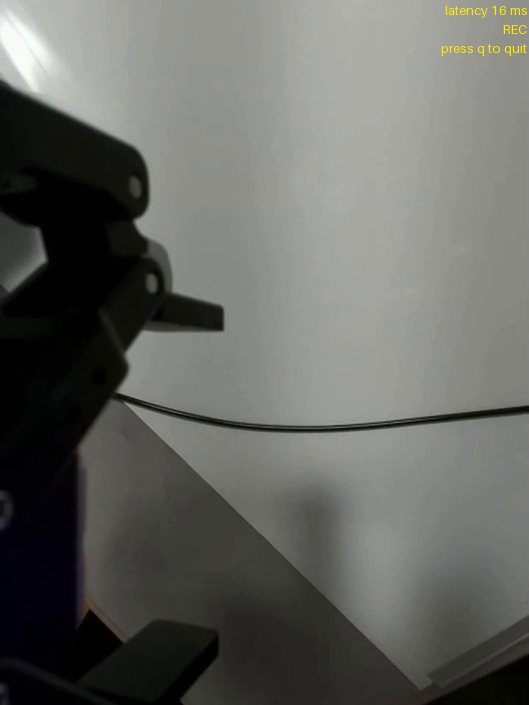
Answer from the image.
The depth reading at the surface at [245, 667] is 16.5 inches.
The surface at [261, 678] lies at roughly 16.5 inches from the camera.
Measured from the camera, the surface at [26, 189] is 3.3 inches away.
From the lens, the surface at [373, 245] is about 13.0 inches away.
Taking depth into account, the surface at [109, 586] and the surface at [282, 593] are 5.7 inches apart.
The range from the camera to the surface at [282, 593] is 15.6 inches.
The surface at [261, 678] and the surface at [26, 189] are 17.4 inches apart.
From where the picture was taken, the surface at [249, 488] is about 15.1 inches away.
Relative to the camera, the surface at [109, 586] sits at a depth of 16.8 inches.
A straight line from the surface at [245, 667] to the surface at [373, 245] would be 13.4 inches long.
